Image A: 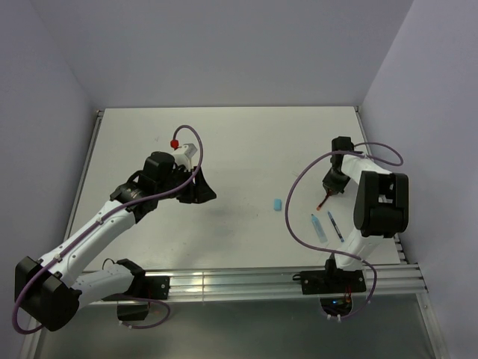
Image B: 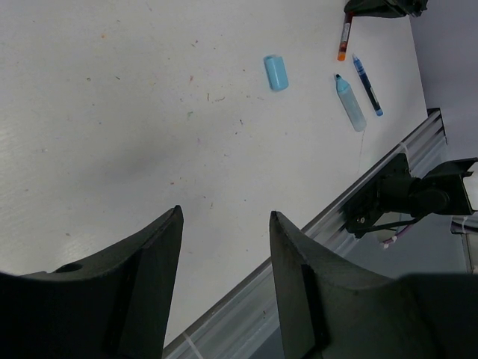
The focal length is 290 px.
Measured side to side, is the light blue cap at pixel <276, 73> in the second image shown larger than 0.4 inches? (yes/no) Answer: yes
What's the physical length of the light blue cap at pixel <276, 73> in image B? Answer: Physically, the light blue cap at pixel <276, 73> in image B is about 1.8 inches in length.
